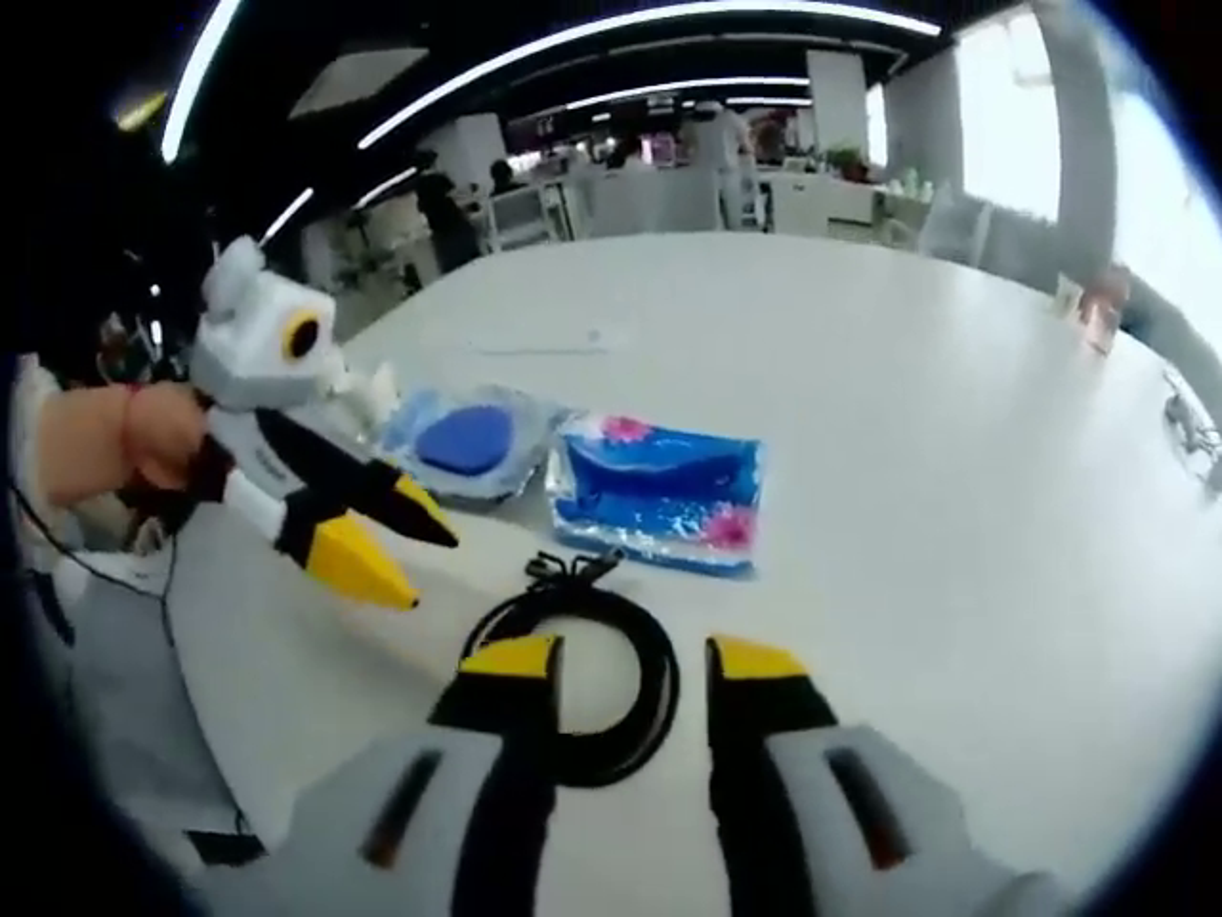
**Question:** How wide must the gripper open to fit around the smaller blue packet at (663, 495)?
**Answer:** approx. 13.4 cm

